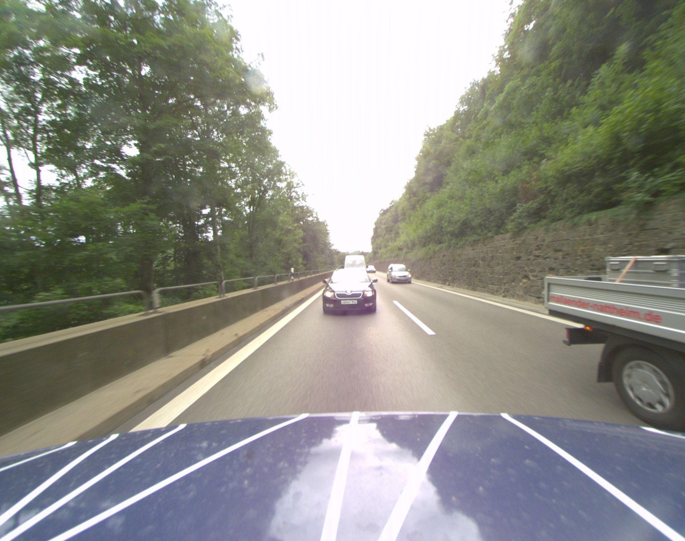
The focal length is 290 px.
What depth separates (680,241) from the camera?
2.17 metres

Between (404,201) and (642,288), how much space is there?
73.2m

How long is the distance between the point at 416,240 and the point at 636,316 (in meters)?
33.0

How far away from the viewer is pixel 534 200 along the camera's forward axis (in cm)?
1125

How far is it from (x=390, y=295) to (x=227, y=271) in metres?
11.3

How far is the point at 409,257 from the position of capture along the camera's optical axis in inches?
1364

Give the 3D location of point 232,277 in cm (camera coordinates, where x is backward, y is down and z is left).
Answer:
(-2009, 50, 742)

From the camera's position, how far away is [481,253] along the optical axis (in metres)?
15.0

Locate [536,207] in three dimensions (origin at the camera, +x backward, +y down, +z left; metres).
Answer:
(-10.79, -2.46, -7.58)

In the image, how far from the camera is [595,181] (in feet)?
26.7

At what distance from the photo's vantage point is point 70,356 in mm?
3354

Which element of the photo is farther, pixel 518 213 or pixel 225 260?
pixel 225 260

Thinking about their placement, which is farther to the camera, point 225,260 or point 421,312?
point 225,260

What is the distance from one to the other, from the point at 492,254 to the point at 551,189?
13.6ft

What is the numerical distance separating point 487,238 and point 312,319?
1052 cm

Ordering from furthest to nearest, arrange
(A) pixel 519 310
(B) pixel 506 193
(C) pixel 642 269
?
(B) pixel 506 193 > (A) pixel 519 310 > (C) pixel 642 269

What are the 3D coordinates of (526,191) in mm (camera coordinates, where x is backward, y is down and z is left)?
(-11396, -3242, -7571)

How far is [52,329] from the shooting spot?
9746 millimetres

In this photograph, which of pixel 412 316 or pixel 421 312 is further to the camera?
pixel 421 312

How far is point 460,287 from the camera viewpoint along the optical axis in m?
16.7

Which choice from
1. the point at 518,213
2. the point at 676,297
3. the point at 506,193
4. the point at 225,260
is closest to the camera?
the point at 676,297

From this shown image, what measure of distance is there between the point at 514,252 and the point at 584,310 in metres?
10.0

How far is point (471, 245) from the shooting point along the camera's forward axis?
16.7 m
